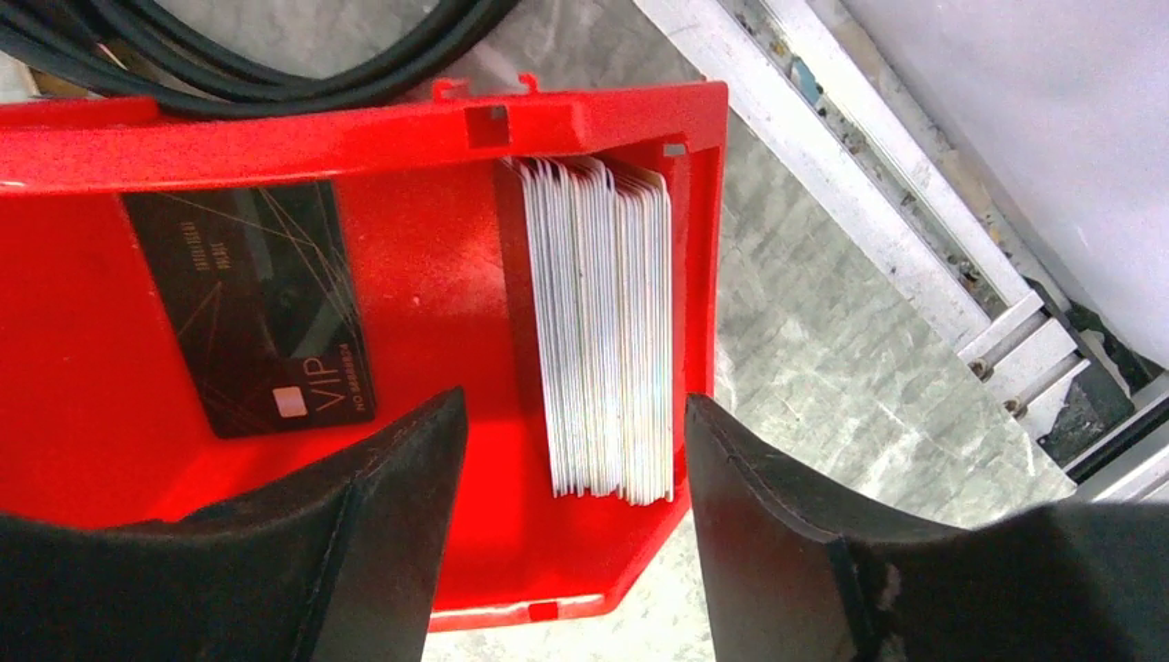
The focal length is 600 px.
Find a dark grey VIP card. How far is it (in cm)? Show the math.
Location: (241, 244)
Edge pixels: (171, 323), (352, 286)
Size in pixels = √((352 − 171)² + (323 − 286)²) = 185 px
Real size ≈ 5.4 cm
Depth = focal length × real size / size in pixels = 600 × 5.4 / 185 = 17.5 cm
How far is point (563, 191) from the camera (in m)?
0.12
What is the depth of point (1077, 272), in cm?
23.5
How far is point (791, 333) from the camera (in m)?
0.21
